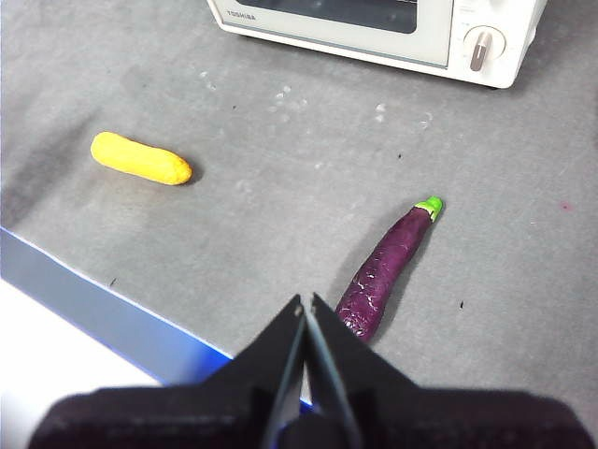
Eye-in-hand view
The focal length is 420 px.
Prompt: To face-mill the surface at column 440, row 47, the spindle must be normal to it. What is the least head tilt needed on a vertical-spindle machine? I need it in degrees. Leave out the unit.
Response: 89

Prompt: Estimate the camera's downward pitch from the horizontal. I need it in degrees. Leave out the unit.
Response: 62

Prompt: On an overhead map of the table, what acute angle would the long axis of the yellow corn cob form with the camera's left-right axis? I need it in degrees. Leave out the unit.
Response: 25

